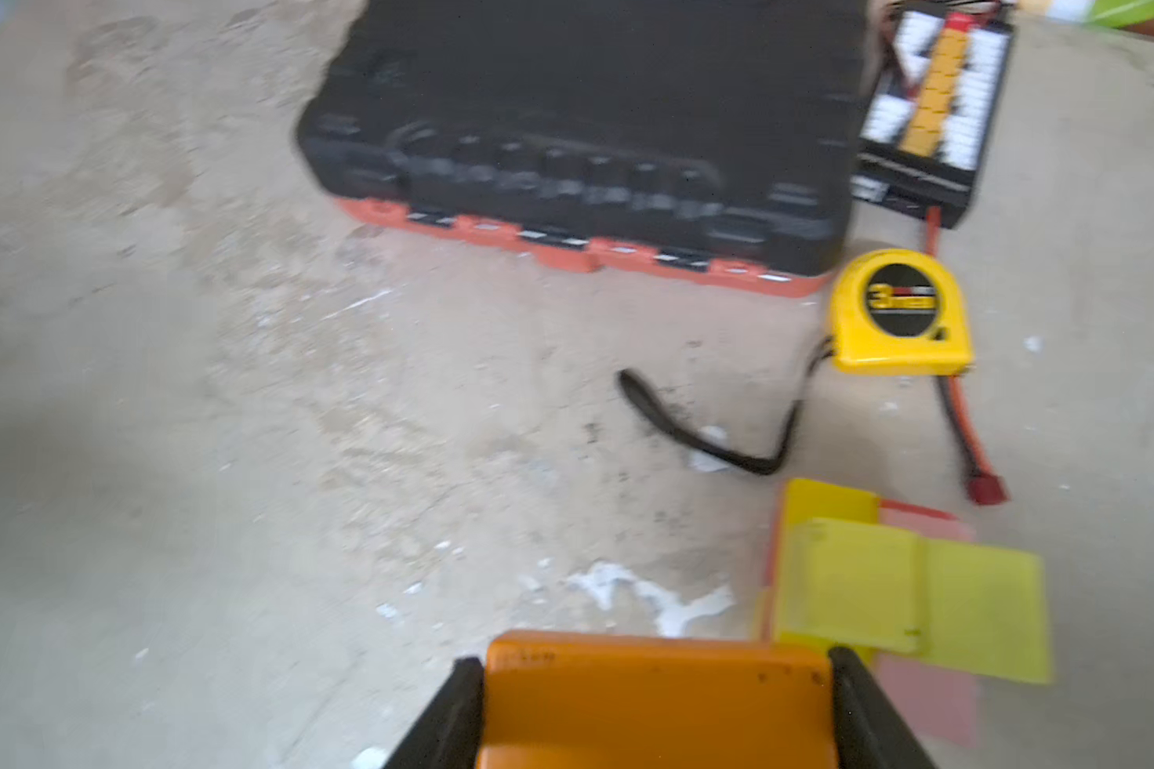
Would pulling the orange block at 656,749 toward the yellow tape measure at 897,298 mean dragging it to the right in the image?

Yes.

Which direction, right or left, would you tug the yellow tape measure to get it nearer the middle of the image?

Left.

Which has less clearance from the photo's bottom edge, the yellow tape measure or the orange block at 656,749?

The orange block.

